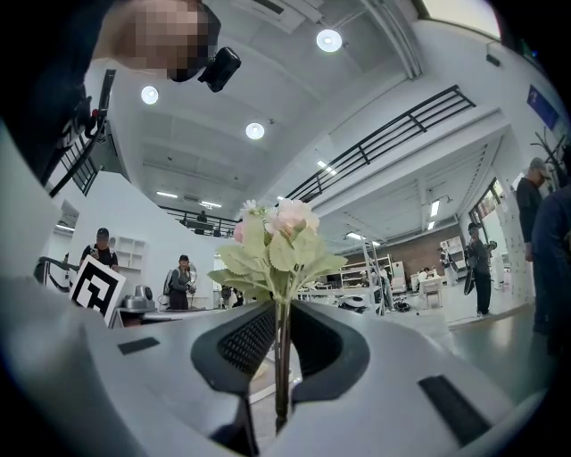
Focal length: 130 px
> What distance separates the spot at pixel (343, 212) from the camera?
roughly 10.2 ft
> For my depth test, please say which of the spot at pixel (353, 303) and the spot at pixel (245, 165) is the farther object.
the spot at pixel (245, 165)
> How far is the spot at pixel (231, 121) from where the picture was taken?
roughly 11.9 ft
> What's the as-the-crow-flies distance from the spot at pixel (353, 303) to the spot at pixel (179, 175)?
roughly 27.5 ft
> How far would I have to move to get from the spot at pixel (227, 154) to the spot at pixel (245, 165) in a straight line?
roughly 2.9 ft
